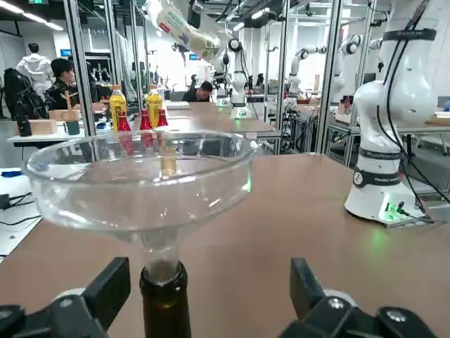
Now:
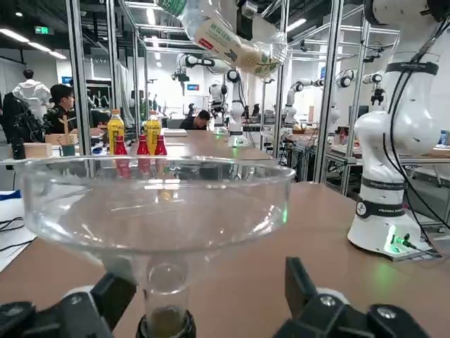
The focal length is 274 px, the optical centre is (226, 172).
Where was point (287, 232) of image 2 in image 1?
[285, 202]
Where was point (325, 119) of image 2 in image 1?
[328, 89]
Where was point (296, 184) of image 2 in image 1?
[298, 155]
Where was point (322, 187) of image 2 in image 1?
[323, 158]
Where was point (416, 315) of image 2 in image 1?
[402, 275]
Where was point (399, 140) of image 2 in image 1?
[395, 111]
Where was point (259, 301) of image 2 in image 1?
[257, 265]
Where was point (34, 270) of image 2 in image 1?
[50, 239]
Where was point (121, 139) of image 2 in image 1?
[123, 115]
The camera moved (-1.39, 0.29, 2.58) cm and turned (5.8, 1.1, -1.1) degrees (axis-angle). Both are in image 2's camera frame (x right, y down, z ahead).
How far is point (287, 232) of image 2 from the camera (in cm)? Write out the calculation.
Same point in image 1: (285, 202)
Lens distortion: small
Corrected for the turn = (285, 202) rotated by (-5.8, -1.1, 1.1) degrees = (280, 231)
Parallax in x = 280 - 287 = -7 px, too small to triangulate
Depth: about 89.0 cm
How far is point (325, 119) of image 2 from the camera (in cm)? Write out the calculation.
Same point in image 1: (328, 89)
Lens distortion: small
Corrected for the turn = (328, 89) rotated by (-5.8, -1.1, 1.1) degrees = (321, 121)
Parallax in x = 321 - 325 = -4 px, too small to triangulate
Depth: about 140.3 cm
